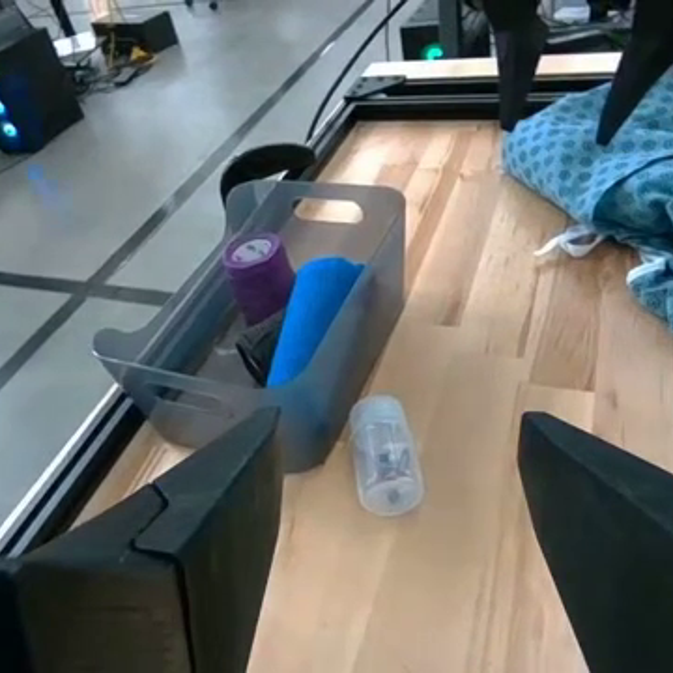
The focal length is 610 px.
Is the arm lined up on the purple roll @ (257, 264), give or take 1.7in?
no
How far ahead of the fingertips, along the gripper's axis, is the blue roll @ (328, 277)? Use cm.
25.8cm
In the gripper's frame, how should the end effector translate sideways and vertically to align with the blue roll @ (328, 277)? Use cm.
left by 2.2cm / down by 3.2cm
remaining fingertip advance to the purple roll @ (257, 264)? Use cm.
32.1cm
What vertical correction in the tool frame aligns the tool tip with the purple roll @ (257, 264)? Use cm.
down by 3.8cm
